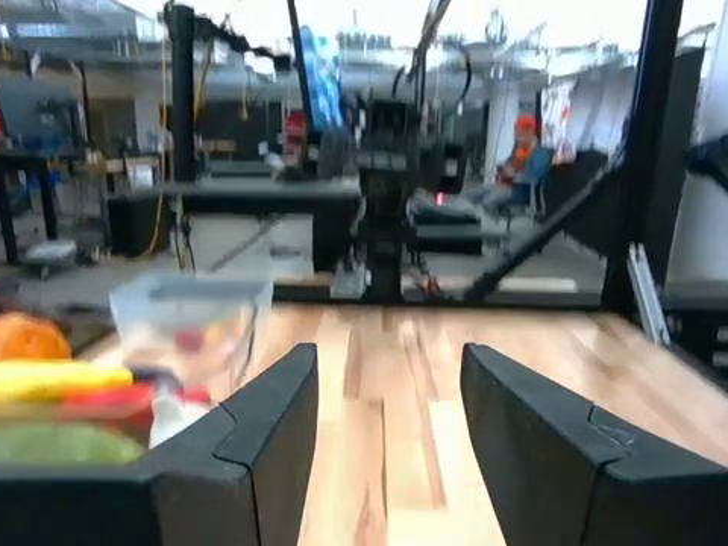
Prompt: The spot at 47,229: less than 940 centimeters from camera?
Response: yes

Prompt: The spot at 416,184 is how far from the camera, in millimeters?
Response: 556 millimeters

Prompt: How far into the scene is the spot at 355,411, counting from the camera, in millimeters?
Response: 480 millimeters

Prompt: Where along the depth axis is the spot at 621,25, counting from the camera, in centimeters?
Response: 434.4 centimeters

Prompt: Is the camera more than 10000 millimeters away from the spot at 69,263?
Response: no

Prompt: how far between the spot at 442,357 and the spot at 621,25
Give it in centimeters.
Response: 486.5 centimeters

